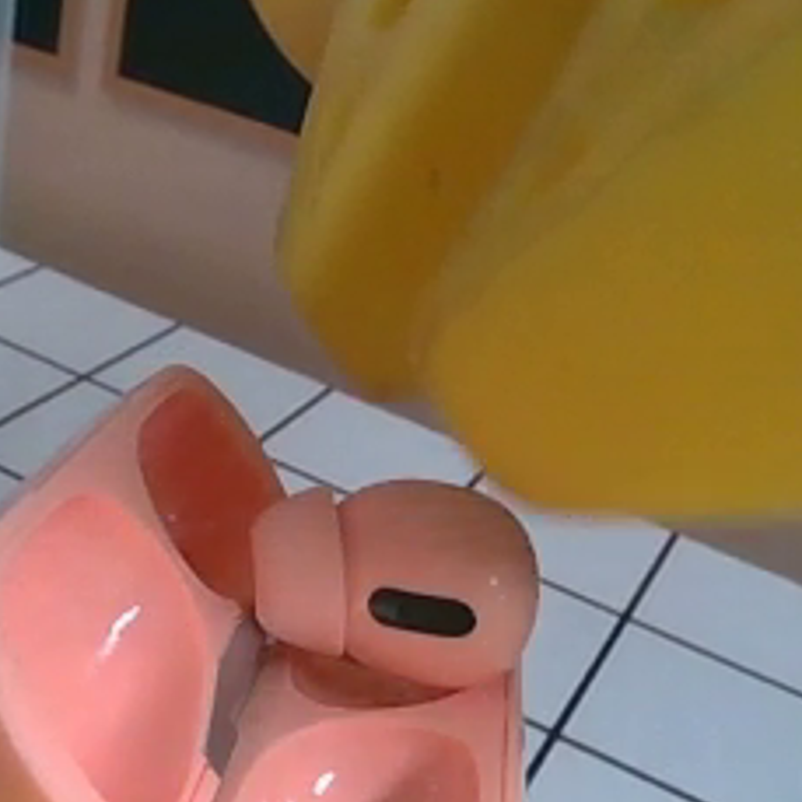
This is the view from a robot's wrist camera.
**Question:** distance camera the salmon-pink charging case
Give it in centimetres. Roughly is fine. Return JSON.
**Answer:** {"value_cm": 9}

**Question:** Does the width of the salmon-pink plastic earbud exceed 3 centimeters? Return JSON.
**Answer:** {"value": false}

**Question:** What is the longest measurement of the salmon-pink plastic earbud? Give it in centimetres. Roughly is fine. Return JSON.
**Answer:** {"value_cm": 2}

